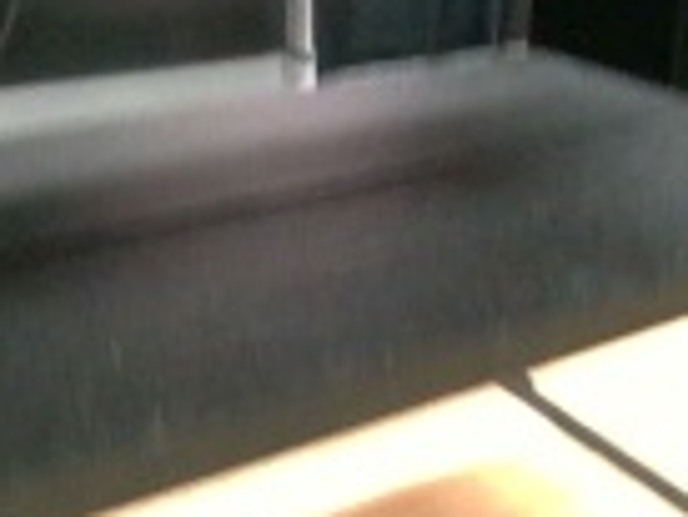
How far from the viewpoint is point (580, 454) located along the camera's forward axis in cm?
40.4

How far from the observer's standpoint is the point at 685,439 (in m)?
0.419

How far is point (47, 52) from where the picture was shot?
1748 millimetres

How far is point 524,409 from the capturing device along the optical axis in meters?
0.431
